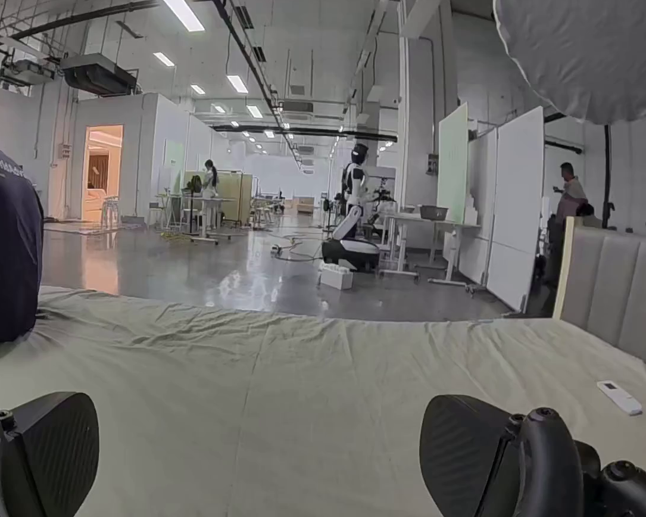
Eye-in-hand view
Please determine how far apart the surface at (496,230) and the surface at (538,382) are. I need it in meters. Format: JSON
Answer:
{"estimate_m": 3.046}
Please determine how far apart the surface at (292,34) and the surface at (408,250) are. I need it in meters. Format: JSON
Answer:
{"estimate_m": 5.025}
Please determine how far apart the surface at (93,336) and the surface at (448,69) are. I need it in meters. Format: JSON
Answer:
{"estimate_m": 6.918}
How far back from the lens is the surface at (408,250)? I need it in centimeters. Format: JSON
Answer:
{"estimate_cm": 569.5}
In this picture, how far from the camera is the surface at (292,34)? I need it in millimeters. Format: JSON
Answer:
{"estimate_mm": 6174}
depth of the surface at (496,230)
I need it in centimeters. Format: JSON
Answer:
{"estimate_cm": 335.0}
